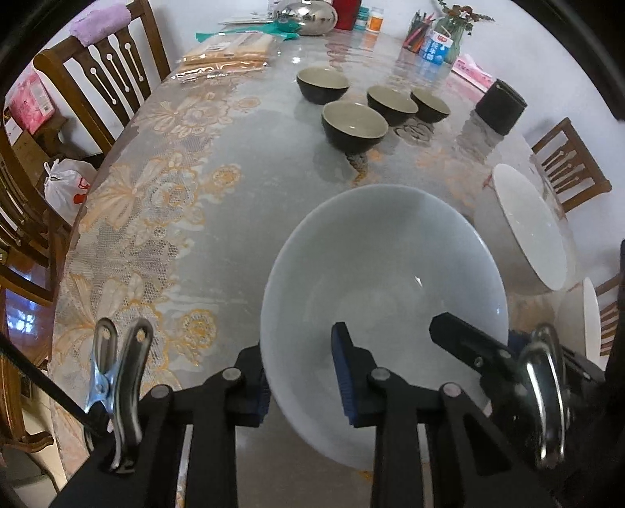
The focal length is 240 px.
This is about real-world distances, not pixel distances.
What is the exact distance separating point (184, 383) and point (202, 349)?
0.026 metres

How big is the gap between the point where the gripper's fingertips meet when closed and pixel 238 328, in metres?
0.041

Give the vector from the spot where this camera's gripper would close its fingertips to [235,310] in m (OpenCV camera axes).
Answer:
(-0.042, -0.008, 0.013)

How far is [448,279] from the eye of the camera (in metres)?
0.127

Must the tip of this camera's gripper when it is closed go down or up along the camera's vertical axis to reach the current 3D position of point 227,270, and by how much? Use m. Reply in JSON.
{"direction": "up", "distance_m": 0.033}

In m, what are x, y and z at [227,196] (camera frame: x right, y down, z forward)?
(-0.058, -0.054, 0.171)

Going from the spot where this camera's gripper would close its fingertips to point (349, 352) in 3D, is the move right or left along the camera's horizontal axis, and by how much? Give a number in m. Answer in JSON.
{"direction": "right", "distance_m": 0.019}

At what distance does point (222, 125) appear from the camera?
0.201 meters

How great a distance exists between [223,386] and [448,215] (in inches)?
5.15

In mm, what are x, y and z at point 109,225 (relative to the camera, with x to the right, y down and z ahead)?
(-164, -36, 151)

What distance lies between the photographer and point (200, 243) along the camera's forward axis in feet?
0.510

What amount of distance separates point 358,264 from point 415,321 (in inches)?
2.21

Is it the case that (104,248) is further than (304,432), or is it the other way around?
(104,248)

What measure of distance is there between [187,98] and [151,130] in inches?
2.69

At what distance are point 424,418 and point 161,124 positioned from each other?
320 mm

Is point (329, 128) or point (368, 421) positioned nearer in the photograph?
point (368, 421)

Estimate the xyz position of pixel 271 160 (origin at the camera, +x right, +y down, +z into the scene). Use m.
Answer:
(-0.027, -0.092, 0.189)

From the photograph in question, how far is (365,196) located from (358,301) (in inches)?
2.55

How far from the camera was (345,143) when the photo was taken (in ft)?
0.597

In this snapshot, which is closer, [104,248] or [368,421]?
[368,421]

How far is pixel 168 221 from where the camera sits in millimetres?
158

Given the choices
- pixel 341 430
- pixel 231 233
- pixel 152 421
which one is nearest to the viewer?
pixel 152 421

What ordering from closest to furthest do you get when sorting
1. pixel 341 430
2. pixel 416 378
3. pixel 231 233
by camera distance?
pixel 341 430 < pixel 416 378 < pixel 231 233

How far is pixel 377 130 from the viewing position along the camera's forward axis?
0.183 meters

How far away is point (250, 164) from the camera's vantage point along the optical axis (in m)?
0.185

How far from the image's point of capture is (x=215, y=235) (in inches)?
6.25

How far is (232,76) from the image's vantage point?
0.796 feet
